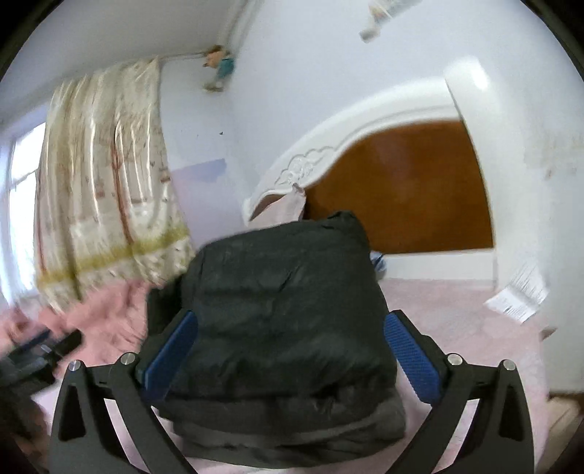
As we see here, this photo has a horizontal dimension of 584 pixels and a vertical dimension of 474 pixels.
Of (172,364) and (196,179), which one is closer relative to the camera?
(172,364)

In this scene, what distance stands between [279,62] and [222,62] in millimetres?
685

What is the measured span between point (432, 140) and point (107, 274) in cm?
150.2

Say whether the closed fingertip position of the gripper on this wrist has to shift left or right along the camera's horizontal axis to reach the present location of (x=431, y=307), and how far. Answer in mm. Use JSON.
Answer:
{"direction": "right", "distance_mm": 286}

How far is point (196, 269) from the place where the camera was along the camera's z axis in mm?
219

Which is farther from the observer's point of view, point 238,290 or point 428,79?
point 428,79

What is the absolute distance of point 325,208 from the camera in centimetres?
74.8

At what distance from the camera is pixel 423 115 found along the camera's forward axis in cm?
36.2

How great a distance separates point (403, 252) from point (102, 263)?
141.7 centimetres

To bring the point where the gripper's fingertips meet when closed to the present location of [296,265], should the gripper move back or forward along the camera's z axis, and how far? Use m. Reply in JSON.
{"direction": "forward", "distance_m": 0.057}

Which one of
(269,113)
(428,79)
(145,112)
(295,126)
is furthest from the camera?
(145,112)

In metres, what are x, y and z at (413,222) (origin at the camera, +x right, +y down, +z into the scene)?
(0.296, -0.055, 0.485)

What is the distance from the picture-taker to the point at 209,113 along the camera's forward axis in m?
1.390

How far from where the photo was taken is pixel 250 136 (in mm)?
1216

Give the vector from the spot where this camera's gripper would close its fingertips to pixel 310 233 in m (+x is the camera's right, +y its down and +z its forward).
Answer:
(0.017, -0.048, 0.087)

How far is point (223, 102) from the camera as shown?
143.6 centimetres

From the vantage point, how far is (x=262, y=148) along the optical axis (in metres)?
1.135

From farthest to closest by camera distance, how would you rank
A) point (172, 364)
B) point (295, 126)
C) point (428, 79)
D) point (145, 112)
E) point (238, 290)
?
point (145, 112)
point (295, 126)
point (428, 79)
point (238, 290)
point (172, 364)

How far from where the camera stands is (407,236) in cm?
51.2

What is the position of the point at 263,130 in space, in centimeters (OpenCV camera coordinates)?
(-15.0, -60.9, 107.9)

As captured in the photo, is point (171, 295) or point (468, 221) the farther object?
point (468, 221)

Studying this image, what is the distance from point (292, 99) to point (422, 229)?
0.732 metres

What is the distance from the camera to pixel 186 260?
125.3 cm

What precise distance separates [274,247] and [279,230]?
0.092 feet

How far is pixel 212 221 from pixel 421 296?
1.264 meters

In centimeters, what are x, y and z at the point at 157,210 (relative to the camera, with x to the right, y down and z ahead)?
(-79.4, -20.7, 115.3)

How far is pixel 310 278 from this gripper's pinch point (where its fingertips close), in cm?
4.8
